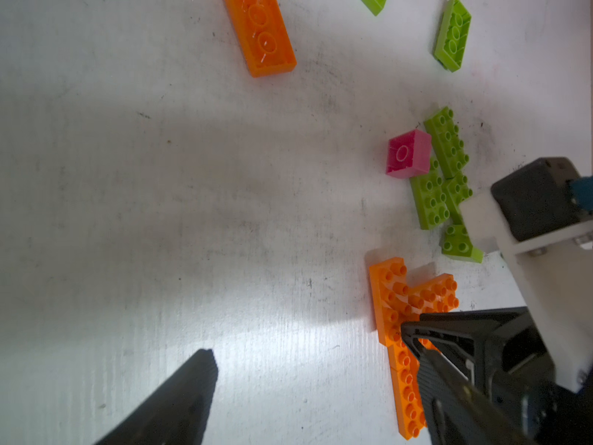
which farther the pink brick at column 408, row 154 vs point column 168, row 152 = pink brick at column 408, row 154
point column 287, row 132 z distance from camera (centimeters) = 18.3
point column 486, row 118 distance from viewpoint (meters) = 0.287
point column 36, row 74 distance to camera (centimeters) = 13.2
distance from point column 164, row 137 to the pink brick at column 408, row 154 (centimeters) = 17.9
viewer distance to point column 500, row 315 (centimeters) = 16.1
